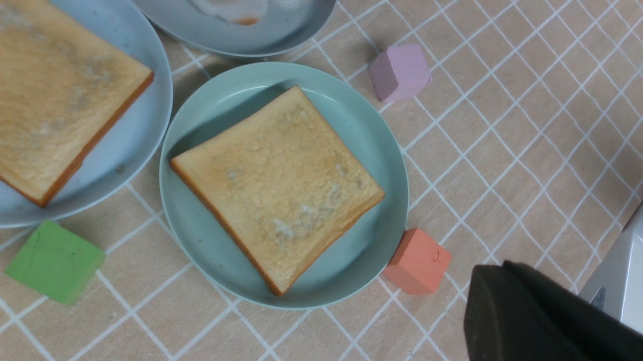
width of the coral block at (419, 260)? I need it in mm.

Around 41 millimetres.

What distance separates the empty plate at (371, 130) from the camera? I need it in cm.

Around 38.1 centimetres.

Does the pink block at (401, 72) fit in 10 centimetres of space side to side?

Yes.

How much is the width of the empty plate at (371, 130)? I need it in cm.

Around 18.9 centimetres.

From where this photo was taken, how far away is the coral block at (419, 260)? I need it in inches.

Around 13.3 inches.

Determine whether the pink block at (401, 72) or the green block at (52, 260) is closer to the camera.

The green block.

